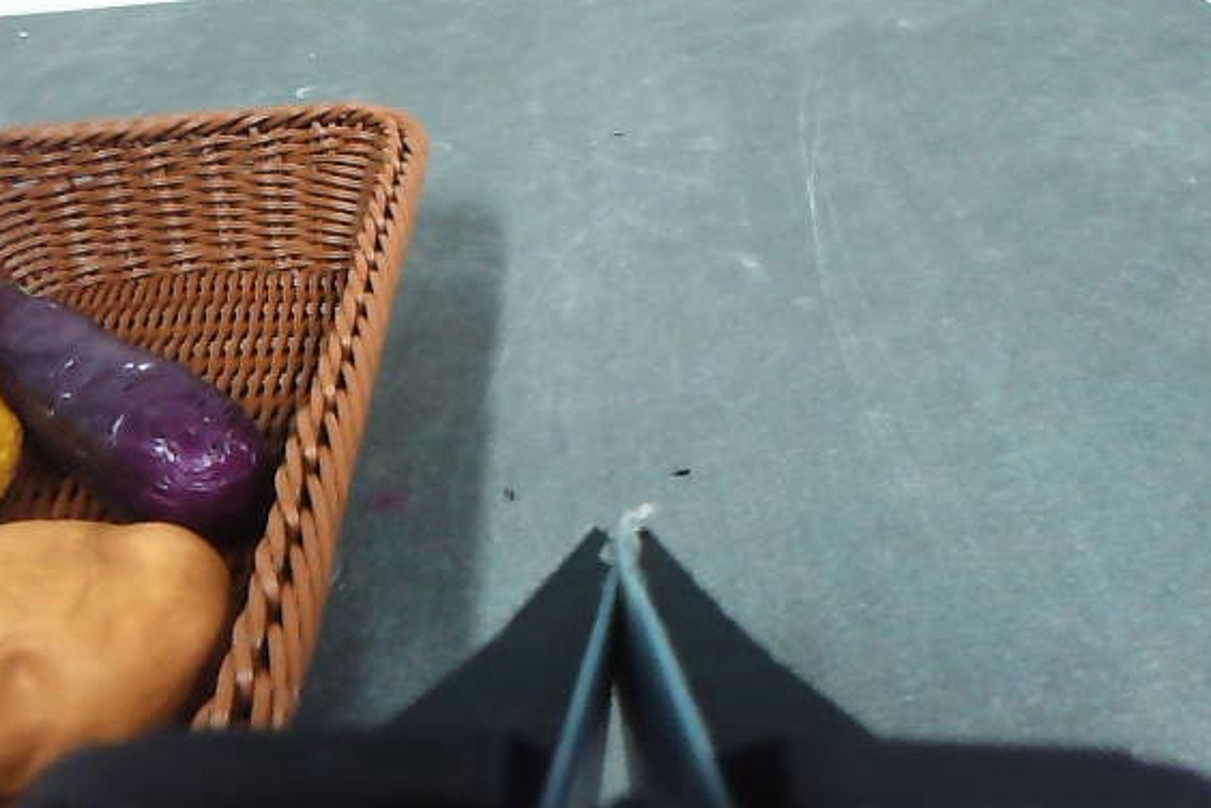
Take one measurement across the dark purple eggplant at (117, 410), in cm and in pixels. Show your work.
Physical size: about 3.6 cm
Edge pixels: (74, 473), (156, 355)
Size in pixels = sqrt((156 - 74)^2 + (473 - 355)^2) = 144 px
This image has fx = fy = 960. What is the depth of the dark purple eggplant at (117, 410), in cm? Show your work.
Distance = focal length * physical size / size in pixels = 960 * 3.6 / 144 = 24.0 cm
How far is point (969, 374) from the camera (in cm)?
32.4
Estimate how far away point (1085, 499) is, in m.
0.28
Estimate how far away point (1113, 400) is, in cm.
31.0
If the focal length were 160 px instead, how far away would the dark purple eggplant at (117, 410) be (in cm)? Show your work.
Distance = focal length * physical size / size in pixels = 160 * 3.6 / 144 = 4.0 cm
